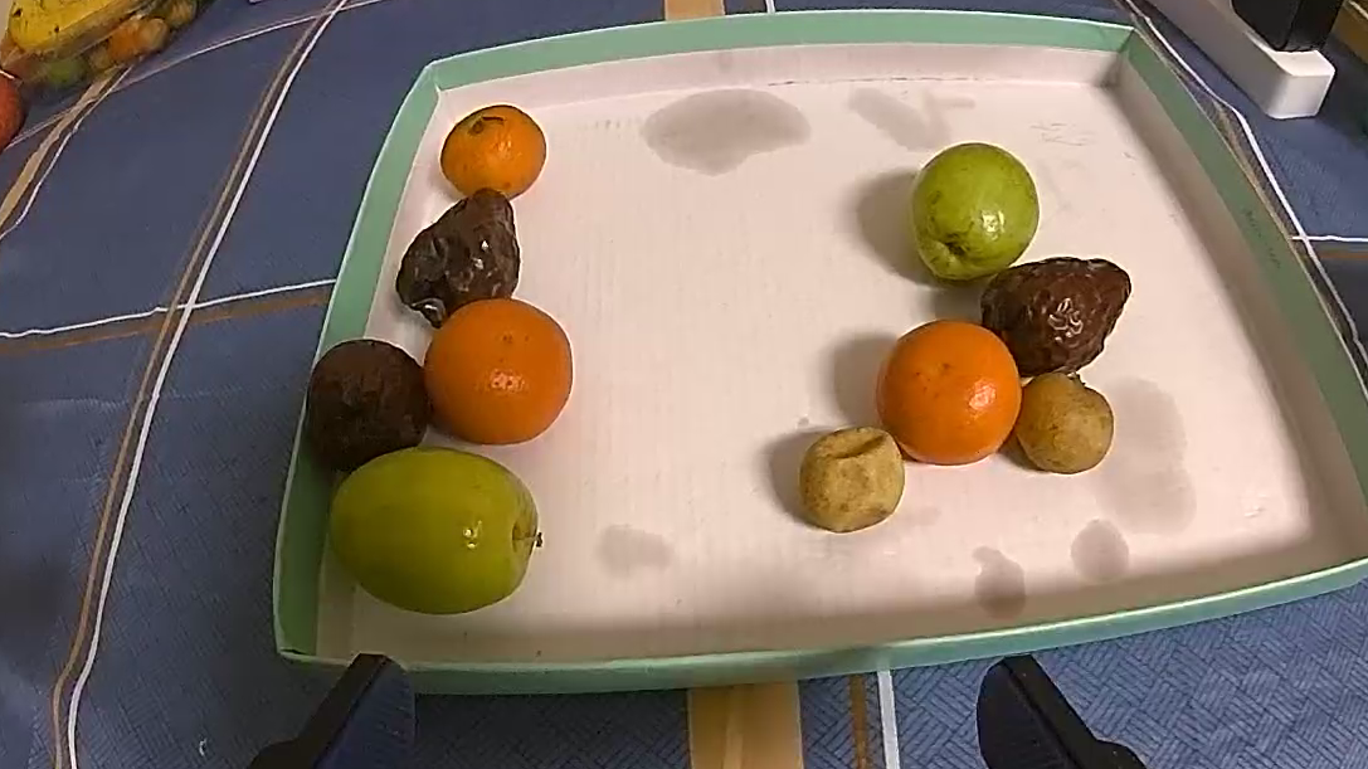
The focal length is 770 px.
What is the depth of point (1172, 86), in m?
0.23
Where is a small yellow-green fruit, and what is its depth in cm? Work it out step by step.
Position in the image: (851, 477)
Edge pixels: (800, 483), (904, 476)
Span in the image = sqrt((904 - 800)^2 + (483 - 476)^2) = 104 px
Physical span ≈ 2.4 cm
Depth = focal length * physical span / span in the image = 770 * 2.4 / 104 = 17.8 cm
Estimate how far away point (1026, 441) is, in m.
0.18
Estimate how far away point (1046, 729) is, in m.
0.09
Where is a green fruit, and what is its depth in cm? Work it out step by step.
Position in the image: (431, 529)
Edge pixels: (434, 448), (434, 613)
Span in the image = 613 - 448 = 165 px
Physical span ≈ 3.7 cm
Depth = focal length * physical span / span in the image = 770 * 3.7 / 165 = 17.3 cm
